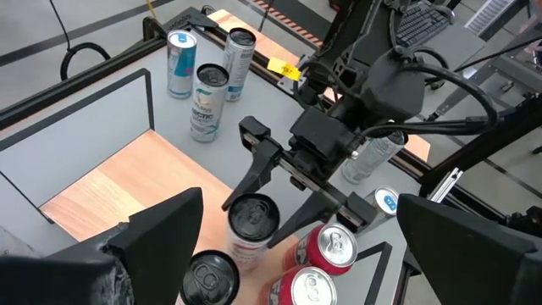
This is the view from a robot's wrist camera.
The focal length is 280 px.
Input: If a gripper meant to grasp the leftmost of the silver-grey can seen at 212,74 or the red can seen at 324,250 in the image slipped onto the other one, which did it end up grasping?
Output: the red can
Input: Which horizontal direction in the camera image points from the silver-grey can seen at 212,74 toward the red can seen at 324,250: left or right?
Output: right
